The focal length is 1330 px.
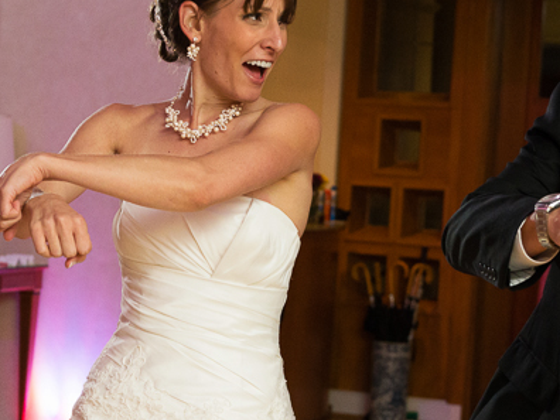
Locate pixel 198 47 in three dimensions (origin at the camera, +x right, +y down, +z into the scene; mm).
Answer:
(-147, -292, 2398)

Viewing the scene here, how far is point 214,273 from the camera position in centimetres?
230

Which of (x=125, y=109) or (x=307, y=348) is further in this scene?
(x=307, y=348)

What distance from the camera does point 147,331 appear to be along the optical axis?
228 centimetres

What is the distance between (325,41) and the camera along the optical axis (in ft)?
27.5

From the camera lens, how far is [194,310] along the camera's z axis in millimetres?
2279

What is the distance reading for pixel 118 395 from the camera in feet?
7.37

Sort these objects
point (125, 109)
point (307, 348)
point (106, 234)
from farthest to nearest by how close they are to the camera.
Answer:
point (307, 348) > point (106, 234) > point (125, 109)

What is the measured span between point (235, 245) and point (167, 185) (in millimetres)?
272

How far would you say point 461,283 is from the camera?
8158mm

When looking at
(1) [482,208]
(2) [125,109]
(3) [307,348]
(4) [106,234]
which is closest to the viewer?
(1) [482,208]

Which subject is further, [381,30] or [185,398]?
[381,30]

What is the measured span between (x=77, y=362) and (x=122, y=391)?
405 centimetres

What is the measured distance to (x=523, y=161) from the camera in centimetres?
228

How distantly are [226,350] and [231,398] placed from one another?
83mm

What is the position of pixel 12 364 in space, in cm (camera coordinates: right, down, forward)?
(-129, 74, 633)

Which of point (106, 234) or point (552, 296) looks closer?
point (552, 296)

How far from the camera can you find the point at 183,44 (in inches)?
95.6

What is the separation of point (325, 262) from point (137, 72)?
1.92 metres

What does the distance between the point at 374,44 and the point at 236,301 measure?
6.28 m

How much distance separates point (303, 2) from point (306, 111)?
6.04 meters

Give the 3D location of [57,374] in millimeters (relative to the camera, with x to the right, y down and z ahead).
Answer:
(-1057, 778, 6232)

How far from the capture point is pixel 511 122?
8384mm
